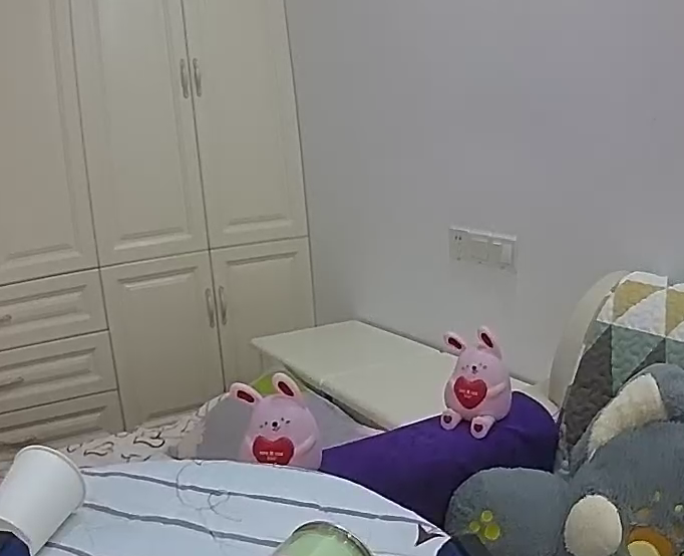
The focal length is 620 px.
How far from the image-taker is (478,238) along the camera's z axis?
1514 mm

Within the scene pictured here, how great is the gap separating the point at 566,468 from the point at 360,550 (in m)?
0.71

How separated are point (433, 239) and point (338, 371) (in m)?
0.45

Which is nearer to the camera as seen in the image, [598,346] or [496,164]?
[598,346]

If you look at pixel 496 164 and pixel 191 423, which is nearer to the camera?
pixel 496 164

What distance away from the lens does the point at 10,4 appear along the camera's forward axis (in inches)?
67.25

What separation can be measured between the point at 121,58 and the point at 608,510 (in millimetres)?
1921

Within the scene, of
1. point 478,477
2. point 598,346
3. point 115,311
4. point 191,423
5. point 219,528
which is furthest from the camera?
point 115,311

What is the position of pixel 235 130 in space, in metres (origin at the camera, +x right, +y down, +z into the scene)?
(-0.364, -0.530, 2.150)

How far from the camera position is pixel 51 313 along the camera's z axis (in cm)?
188.9

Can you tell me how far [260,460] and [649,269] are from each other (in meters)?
0.81

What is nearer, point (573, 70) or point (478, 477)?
point (478, 477)

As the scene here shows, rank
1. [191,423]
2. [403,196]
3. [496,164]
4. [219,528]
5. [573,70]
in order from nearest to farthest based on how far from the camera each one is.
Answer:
[219,528], [573,70], [496,164], [191,423], [403,196]

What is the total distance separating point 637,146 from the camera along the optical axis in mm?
1074

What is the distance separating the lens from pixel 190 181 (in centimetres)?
208.9

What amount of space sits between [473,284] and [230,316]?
0.99m

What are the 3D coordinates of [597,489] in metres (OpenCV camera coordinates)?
(0.356, 0.267, 0.757)

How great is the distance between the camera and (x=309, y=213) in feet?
7.47

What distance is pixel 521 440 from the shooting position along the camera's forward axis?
3.076 feet

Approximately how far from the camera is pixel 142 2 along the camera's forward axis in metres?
1.93

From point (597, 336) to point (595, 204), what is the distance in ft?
1.10

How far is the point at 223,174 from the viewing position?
214.5 centimetres

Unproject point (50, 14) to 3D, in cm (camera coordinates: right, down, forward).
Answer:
(-91.5, -92.4, 178.0)
